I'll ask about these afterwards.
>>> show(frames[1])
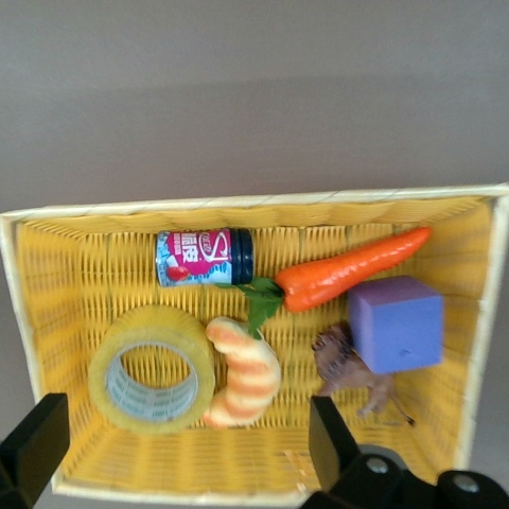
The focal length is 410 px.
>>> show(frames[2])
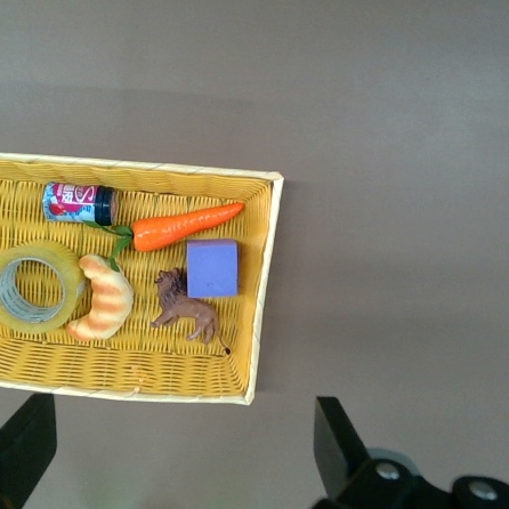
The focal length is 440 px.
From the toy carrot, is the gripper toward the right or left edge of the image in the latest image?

right

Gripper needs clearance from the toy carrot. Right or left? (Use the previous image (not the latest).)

left

